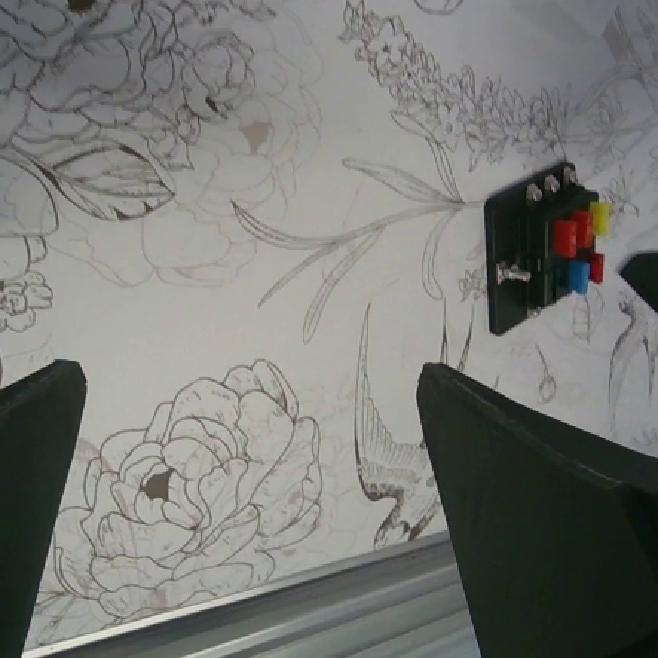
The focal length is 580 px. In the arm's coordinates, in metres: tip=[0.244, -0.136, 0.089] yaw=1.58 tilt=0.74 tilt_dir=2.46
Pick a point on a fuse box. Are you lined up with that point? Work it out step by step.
Fuse box: at (545, 250)
Where the gripper would land, going straight down: (126, 287)
Offset right in the image ≈ 0.223 m
Offset up in the image ≈ -0.008 m (as if seen from straight overhead; perspective puts the point's pixel above the landing spot)
Image right, in the arm's axes = (cos(yaw), sin(yaw)) = (cos(1.58), sin(1.58)) = (-0.009, 1.000)
Image up, in the arm's axes = (-sin(yaw), cos(yaw)) = (-1.000, -0.009)
Move = offset right × image right + offset up × image up = 0.223 × (-0.009, 1.000) + (-0.008) × (-1.000, -0.009) = (0.006, 0.223) m
Target = tip + move = (0.244, -0.136) + (0.006, 0.223) = (0.250, 0.087) m
Length of the move = √(0.006² + 0.223²) = 0.223 m
Lined up (within 0.02 m)? 0.223 ≥ 0.02, so no
